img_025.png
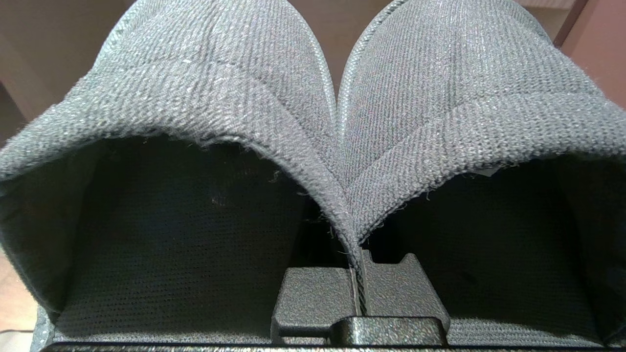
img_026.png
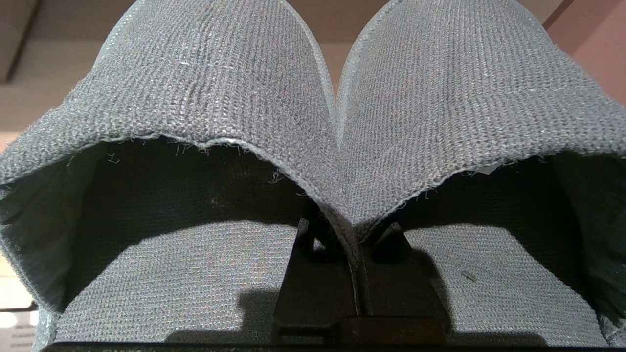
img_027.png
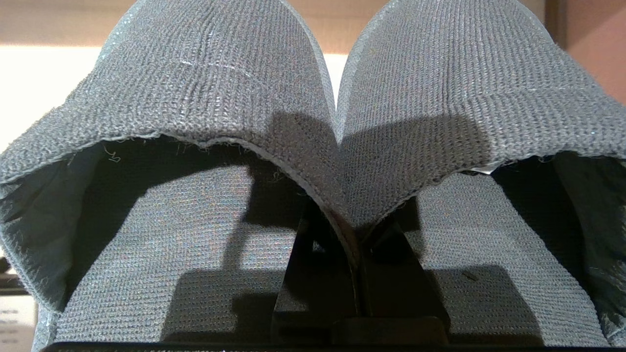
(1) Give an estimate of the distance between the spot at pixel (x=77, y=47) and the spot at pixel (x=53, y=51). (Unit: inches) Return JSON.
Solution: {"result_in": 1.8}
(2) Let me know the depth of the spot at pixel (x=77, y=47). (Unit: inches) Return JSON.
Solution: {"result_in": 22.3}
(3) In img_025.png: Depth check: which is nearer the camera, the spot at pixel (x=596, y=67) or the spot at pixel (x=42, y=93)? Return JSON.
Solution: {"result": "spot at pixel (x=596, y=67)"}
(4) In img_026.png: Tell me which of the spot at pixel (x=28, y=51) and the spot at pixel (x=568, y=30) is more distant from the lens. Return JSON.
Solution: {"result": "spot at pixel (x=28, y=51)"}
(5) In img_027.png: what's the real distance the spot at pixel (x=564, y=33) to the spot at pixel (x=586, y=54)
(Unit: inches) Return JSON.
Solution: {"result_in": 2.6}
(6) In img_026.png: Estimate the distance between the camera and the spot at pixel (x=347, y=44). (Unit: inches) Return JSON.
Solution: {"result_in": 31.2}
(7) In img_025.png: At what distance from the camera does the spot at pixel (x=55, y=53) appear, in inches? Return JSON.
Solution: {"result_in": 32.7}
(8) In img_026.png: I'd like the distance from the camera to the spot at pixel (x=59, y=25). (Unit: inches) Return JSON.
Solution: {"result_in": 32.0}
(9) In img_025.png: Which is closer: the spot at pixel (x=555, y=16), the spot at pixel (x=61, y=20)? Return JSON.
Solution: {"result": "spot at pixel (x=555, y=16)"}
